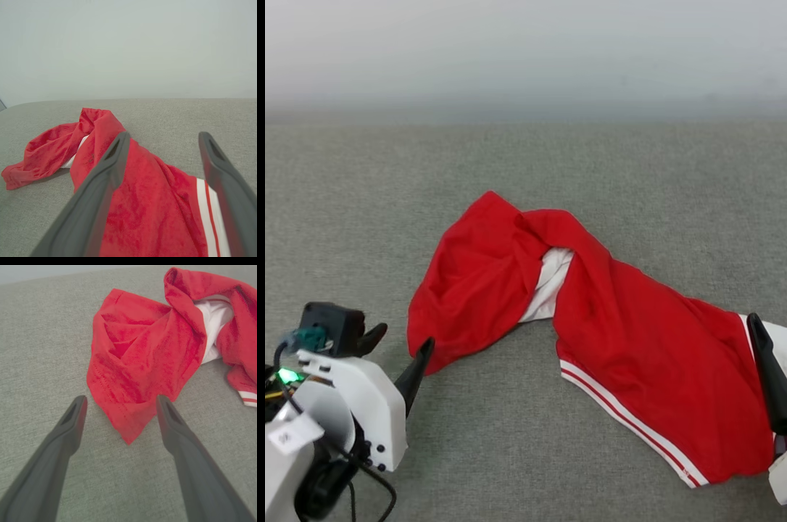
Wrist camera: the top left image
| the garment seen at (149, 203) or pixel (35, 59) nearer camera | The garment seen at (149, 203) |
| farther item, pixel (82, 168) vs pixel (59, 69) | Pixel (59, 69) |
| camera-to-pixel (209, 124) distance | 308 millimetres |
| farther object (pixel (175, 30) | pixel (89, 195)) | Pixel (175, 30) |
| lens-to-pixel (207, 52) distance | 477 millimetres |
